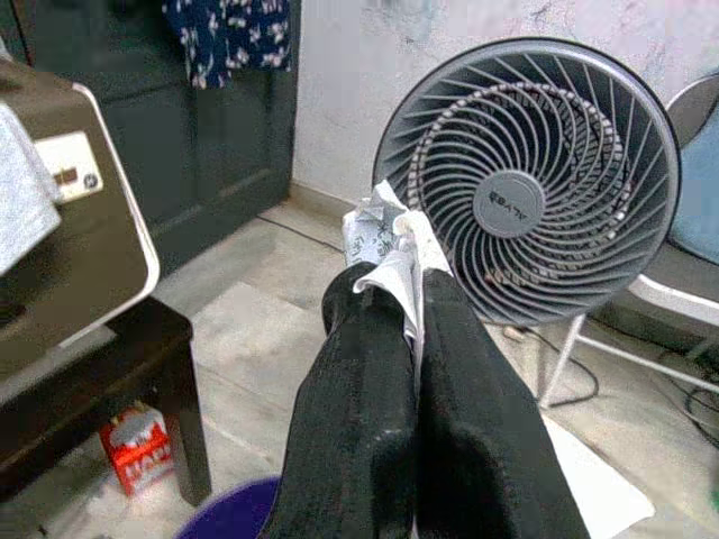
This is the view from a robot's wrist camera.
* **the dark printer-like box at (x=67, y=246) vs the crumpled white paper scrap at (x=382, y=239) farther:** The dark printer-like box.
* **the spot at (x=265, y=33) vs the spot at (x=472, y=358) farther:** The spot at (x=265, y=33).
* **the spot at (x=648, y=421) vs the spot at (x=476, y=236) farther:** The spot at (x=648, y=421).
* **the spot at (x=210, y=309) vs the spot at (x=24, y=234) farther:** The spot at (x=210, y=309).
* **the spot at (x=506, y=17) camera distance:** 110 centimetres.
* **range the dark printer-like box at (x=67, y=246) to the spot at (x=506, y=17):** 110 centimetres.
